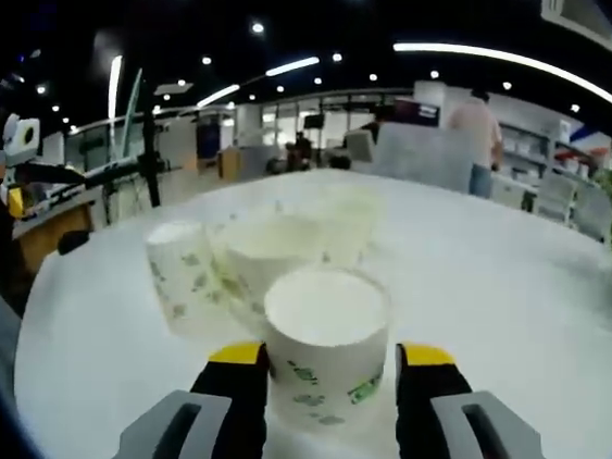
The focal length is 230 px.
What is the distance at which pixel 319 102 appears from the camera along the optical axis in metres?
5.455

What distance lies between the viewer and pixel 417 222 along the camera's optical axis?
41.5 centimetres

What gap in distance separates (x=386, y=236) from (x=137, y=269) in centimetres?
38.2

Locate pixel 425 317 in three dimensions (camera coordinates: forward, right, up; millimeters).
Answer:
(179, 108, -80)

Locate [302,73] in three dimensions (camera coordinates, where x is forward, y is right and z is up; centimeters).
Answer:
(496.1, -18.6, 403.8)

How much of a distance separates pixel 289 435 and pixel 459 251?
0.331 metres

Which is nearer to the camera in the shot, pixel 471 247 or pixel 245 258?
pixel 245 258

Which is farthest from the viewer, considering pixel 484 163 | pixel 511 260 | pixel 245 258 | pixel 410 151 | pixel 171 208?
pixel 484 163

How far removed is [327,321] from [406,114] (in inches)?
116.54

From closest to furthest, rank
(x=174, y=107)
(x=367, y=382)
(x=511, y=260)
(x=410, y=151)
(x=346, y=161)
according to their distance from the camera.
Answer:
1. (x=367, y=382)
2. (x=511, y=260)
3. (x=410, y=151)
4. (x=346, y=161)
5. (x=174, y=107)

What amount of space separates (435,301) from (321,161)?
18.617 feet

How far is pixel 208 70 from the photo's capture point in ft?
12.373

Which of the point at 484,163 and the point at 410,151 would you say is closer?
the point at 410,151

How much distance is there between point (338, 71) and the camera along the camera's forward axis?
449.1 cm

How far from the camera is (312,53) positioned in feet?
11.655

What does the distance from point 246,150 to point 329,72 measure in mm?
2834

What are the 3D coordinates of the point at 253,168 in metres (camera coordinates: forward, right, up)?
(5.345, -1.275, 1.487)

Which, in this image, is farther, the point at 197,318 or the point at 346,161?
the point at 346,161

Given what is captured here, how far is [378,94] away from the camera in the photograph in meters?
4.960

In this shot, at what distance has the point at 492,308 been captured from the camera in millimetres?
173

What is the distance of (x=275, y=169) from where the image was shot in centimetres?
573.6

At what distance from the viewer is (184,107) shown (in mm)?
5100

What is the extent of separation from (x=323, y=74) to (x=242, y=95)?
7.130 ft
